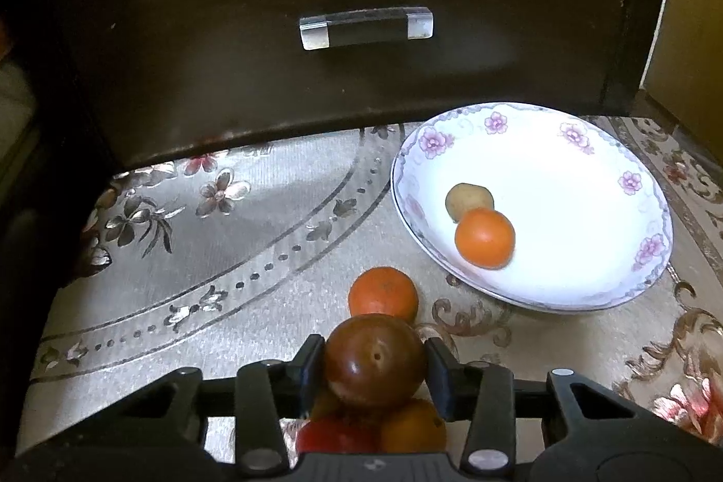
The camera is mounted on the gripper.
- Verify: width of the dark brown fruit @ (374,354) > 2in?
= No
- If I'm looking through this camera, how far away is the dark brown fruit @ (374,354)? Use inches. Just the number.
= 4.8
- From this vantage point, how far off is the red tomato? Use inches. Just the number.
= 5.5
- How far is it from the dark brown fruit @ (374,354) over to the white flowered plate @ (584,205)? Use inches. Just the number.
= 7.6
